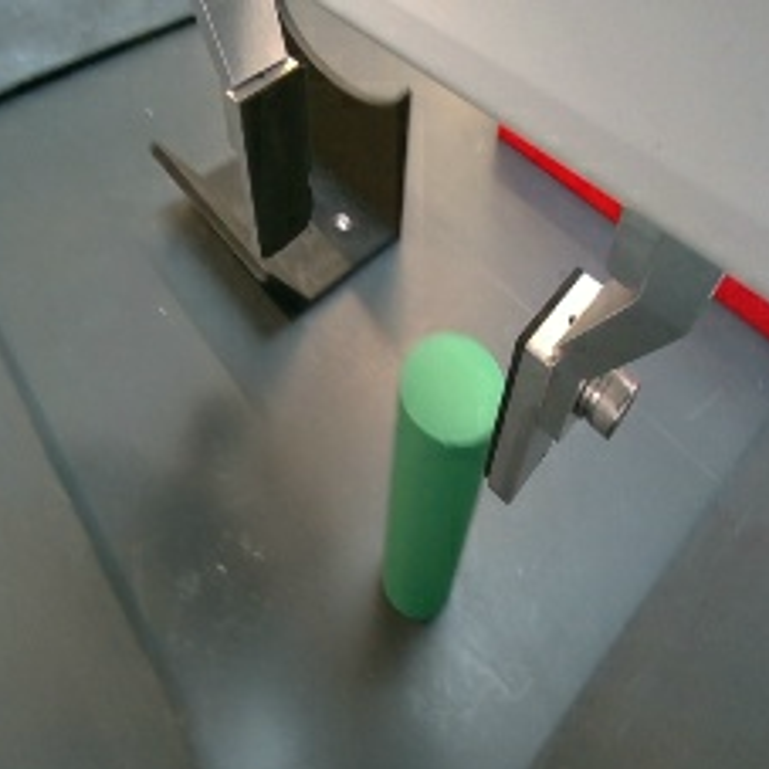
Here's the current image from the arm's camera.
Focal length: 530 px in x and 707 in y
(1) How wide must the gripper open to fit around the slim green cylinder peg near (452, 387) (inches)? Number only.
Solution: 1.0
